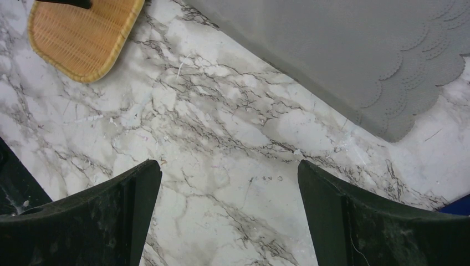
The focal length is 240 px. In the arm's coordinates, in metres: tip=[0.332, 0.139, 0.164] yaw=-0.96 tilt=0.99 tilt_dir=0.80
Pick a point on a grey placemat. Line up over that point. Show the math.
Grey placemat: pixel (371, 52)
Spot straight below the gripper: (267, 160)
Gap right in the picture ≈ 0.117 m
Gap up in the picture ≈ 0.112 m
Picture right, in the arm's axes = (cos(yaw), sin(yaw)) = (cos(-0.96), sin(-0.96)) = (0.574, -0.819)
Picture up, in the arm's axes = (-sin(yaw), cos(yaw)) = (0.819, 0.574)
Move = gap right × picture right + gap up × picture up = 0.117 × (0.574, -0.819) + 0.112 × (0.819, 0.574) = (0.159, -0.032) m
Goal = tip + move = (0.332, 0.139) + (0.159, -0.032) = (0.491, 0.107) m
Length of the move = √(0.159² + (-0.032)²) = 0.162 m
Lined up before moving (within 0.02 m)? 0.162 ≥ 0.02, so no
